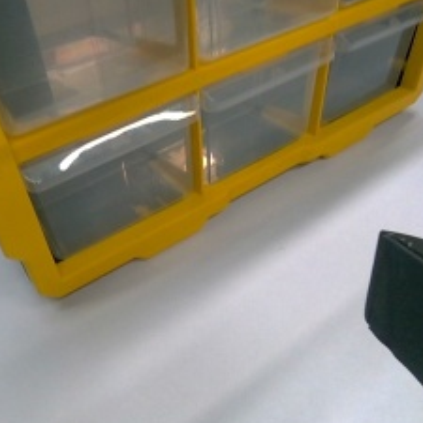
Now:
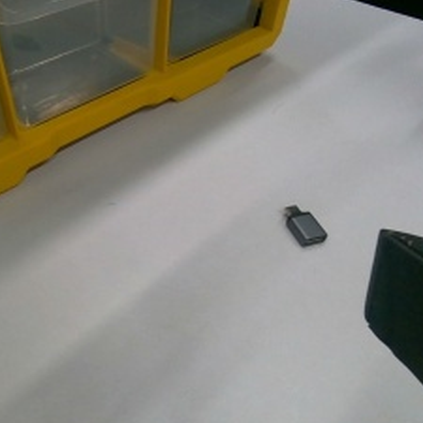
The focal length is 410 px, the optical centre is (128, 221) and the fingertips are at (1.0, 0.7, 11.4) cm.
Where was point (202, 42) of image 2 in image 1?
[347, 105]
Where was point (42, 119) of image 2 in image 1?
[219, 178]
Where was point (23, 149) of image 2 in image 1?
[208, 202]
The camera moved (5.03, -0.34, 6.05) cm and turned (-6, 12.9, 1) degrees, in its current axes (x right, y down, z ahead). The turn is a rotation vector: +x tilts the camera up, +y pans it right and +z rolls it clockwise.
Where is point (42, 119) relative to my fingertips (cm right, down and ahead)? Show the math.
Same point in image 1: (219, 178)
Lens distortion: small
With the camera's turn undone = (219, 178) rotated by (6, -12.9, -1) degrees = (125, 135)
Disparity in x = 125 - 42 = 83 px
Pixels from centre = 125 - 128 = -3 px
Depth = (focal length * move right - pixels from centre * move ahead) / disparity = (410 * 5.03 - (-3) * 6.05) / 83 = (2062.3 - (-18.15)) / 83 = 2080.45 / 83 = 25.1 cm
Right of the camera = (x - centre x) * depth / focal length = (42 - 128) * 25.1 / 410 = -5.3 cm
Down from the camera = (y - centre y) * depth / focal length = (119 - 221) * 25.1 / 410 = -6.2 cm
Offset = (right, down, depth) - fingertips = (-5.3, -6.2, 25.1) - (1.0, 0.7, 11.4) = (-6.3, -6.9, 13.7) cm
Between the fingers? no
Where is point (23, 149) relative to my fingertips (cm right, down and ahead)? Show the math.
Same point in image 1: (208, 202)
Lens distortion: small
With the camera's turn undone = (208, 202) rotated by (6, -12.9, -1) degrees = (114, 159)
Disparity in x = 114 - 23 = 91 px
Pixels from centre = 114 - 128 = -14 px
Depth = (focal length * move right - pixels from centre * move ahead) / disparity = (410 * 5.03 - (-14) * 6.05) / 91 = (2062.3 - (-84.7)) / 91 = 2147 / 91 = 23.6 cm
Right of the camera = (x - centre x) * depth / focal length = (23 - 128) * 23.6 / 410 = -6.0 cm
Down from the camera = (y - centre y) * depth / focal length = (149 - 221) * 23.6 / 410 = -4.1 cm
Offset = (right, down, depth) - fingertips = (-6.0, -4.1, 23.6) - (1.0, 0.7, 11.4) = (-7.0, -4.8, 12.2) cm
Between the fingers? no
